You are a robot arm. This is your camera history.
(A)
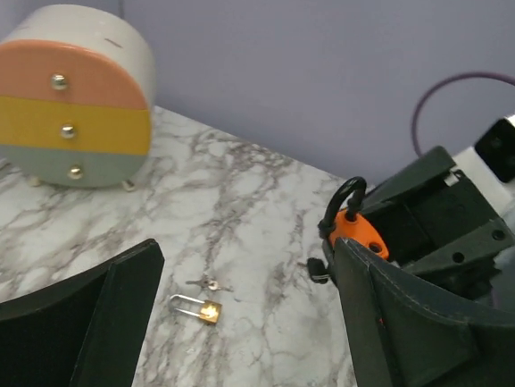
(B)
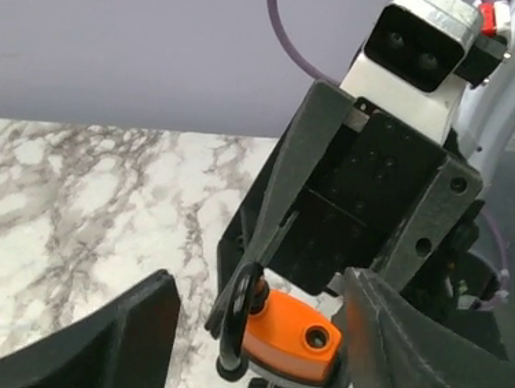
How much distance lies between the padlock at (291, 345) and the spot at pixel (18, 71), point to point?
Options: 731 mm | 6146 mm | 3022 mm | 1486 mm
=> 731 mm
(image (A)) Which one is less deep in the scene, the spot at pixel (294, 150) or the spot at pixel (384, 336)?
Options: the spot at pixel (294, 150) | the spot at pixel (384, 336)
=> the spot at pixel (384, 336)
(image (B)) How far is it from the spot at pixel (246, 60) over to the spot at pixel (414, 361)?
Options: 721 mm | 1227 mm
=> 721 mm
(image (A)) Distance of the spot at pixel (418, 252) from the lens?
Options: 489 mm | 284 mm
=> 284 mm
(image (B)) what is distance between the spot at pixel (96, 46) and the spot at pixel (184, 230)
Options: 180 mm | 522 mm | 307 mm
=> 307 mm
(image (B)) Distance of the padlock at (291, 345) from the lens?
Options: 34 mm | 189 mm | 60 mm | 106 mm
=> 189 mm
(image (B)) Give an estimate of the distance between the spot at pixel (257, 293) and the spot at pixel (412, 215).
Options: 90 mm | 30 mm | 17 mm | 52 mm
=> 90 mm
